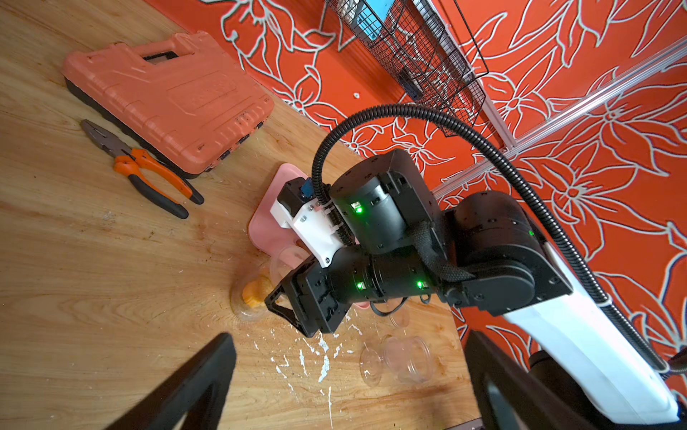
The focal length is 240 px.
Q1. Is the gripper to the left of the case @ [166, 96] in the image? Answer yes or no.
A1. No.

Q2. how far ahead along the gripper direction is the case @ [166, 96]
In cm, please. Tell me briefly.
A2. 32.6 cm from the fingertips.

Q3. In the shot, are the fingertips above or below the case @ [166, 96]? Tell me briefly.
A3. The fingertips appear below the case @ [166, 96] in the shot.

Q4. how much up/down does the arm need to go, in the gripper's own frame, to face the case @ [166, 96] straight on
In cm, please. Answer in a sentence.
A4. Go 6.5 cm up.

